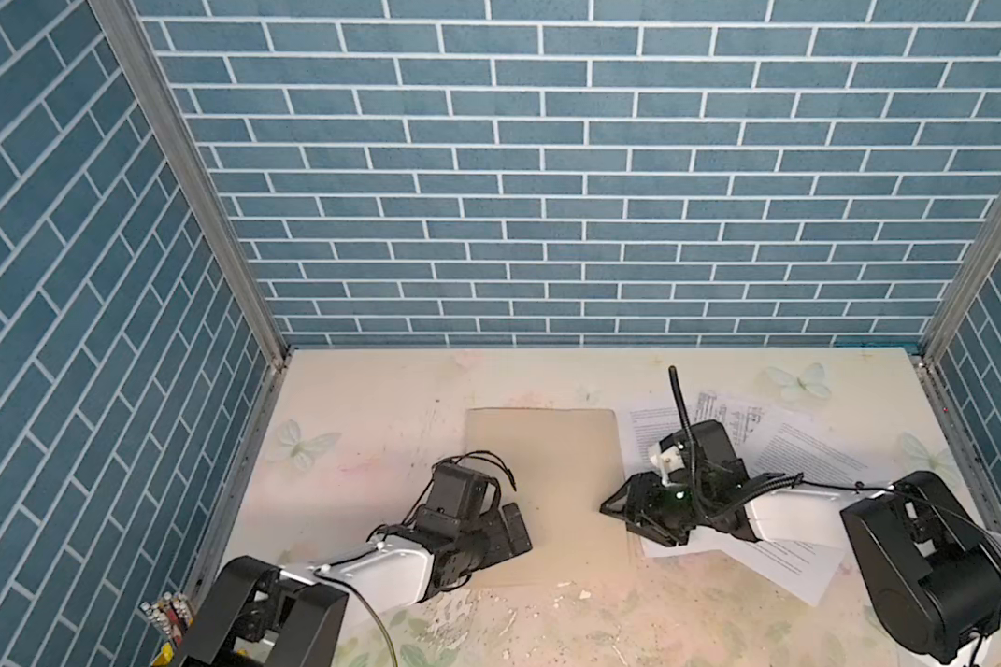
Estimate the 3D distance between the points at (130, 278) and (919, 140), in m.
1.080
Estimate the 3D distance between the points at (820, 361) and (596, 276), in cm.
43.3
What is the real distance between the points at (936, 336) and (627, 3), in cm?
79.8
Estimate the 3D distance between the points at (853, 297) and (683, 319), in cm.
29.5
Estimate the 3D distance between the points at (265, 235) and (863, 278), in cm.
98.5
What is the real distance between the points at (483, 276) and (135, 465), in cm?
57.8
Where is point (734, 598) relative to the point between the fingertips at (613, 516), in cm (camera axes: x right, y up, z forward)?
16.3, -10.5, -4.7
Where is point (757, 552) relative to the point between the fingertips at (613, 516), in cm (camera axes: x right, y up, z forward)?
20.5, -5.1, -0.7
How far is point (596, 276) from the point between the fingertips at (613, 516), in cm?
41.8
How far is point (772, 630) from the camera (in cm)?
91.1
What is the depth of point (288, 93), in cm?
92.4
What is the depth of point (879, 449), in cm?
111.0
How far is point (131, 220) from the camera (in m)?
0.877
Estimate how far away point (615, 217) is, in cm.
106.8
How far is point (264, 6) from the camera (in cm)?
83.9
